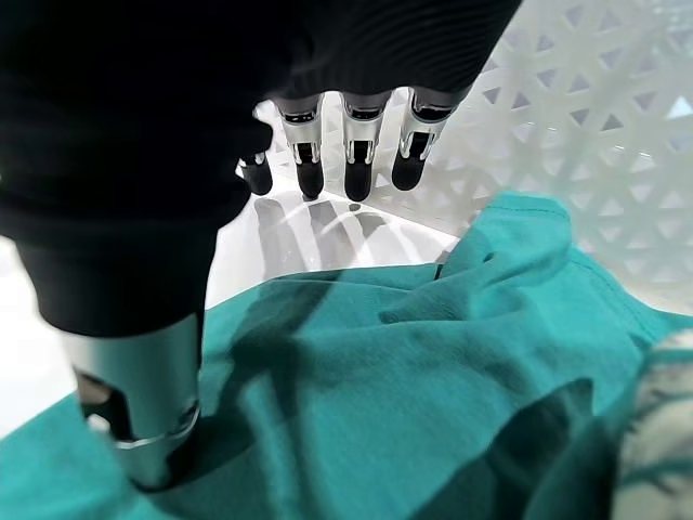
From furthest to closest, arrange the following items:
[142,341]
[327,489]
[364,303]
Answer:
[364,303] → [327,489] → [142,341]

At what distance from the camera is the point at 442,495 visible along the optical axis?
0.292 feet

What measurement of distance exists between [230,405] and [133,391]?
43 mm

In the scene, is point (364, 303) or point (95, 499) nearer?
point (95, 499)

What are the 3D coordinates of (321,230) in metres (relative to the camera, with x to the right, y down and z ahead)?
(-0.005, -0.024, 0.180)

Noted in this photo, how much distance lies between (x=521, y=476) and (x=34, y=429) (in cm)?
14.4

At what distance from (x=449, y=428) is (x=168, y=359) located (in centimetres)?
7.7

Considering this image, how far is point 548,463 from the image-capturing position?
9.1 cm

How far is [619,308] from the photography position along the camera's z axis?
125 mm

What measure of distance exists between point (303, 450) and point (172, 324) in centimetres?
5.4

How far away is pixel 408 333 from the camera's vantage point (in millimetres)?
109

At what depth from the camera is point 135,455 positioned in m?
0.076

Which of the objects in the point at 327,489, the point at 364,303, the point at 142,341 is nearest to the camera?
the point at 142,341

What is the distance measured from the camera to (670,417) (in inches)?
2.99

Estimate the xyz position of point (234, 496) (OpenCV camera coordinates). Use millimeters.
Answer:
(-25, 58, 90)

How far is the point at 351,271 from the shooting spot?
0.146 metres

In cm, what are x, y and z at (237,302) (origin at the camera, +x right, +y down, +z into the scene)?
(-3.7, 1.1, 13.7)

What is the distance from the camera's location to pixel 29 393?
0.138m

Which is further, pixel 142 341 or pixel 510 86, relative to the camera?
pixel 510 86

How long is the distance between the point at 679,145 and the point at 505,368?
85 mm

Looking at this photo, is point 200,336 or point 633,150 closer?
point 200,336

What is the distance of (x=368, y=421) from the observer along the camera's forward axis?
9.9 centimetres

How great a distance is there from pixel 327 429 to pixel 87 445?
71mm
